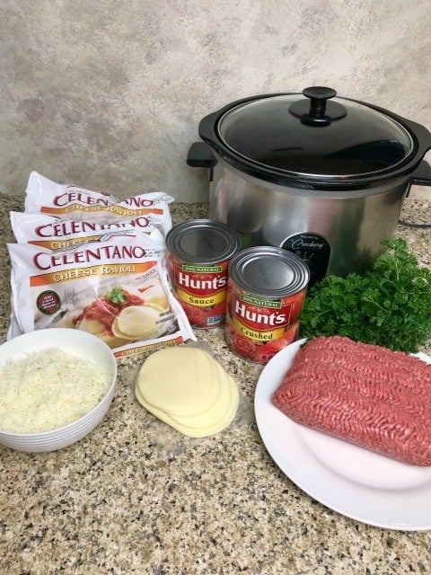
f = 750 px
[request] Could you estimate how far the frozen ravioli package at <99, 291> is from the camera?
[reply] About 100.3 cm
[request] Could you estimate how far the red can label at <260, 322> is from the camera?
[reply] About 95.0 cm
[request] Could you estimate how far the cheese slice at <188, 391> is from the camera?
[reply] About 92.0 cm
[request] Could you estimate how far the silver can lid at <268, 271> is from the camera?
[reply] About 97.3 cm
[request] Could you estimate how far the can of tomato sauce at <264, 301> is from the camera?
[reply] About 92.7 cm
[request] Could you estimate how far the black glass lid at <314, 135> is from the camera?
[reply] About 99.8 cm
